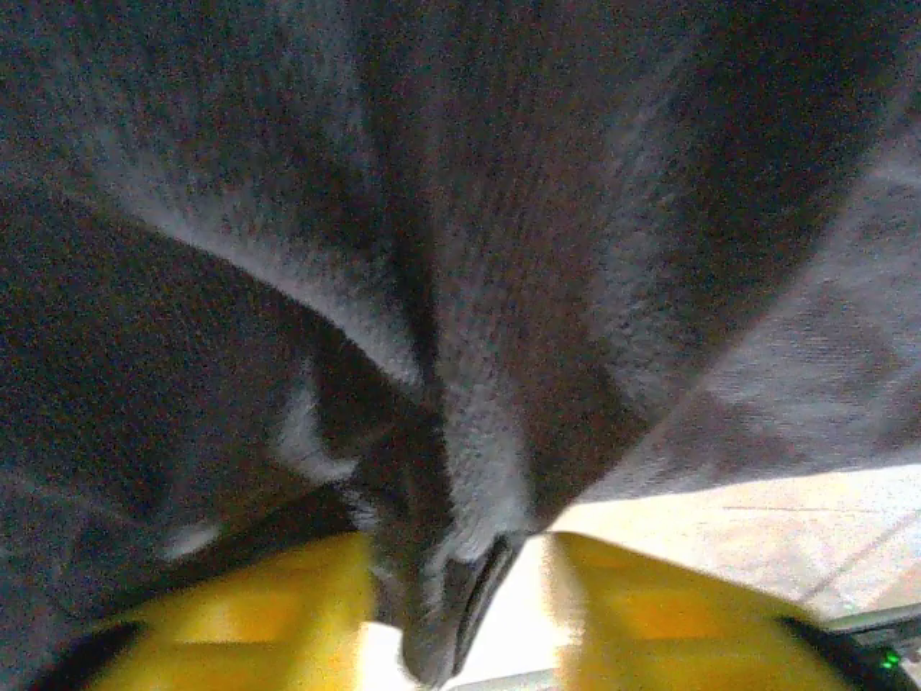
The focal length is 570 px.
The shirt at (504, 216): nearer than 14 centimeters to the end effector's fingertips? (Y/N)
Y
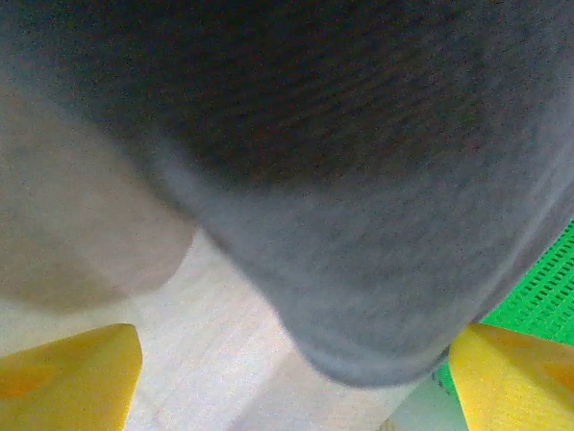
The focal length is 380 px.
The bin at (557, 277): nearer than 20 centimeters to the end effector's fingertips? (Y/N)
N
